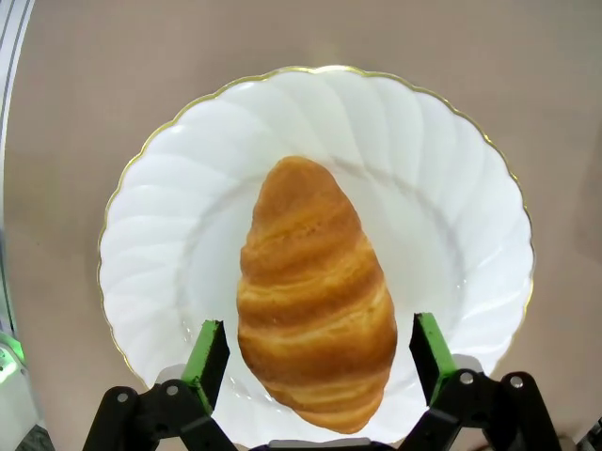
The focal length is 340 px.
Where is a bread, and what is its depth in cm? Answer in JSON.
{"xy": [315, 283], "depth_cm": 11.9}
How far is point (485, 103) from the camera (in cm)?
13.3
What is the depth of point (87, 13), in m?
0.12
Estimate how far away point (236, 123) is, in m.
0.13
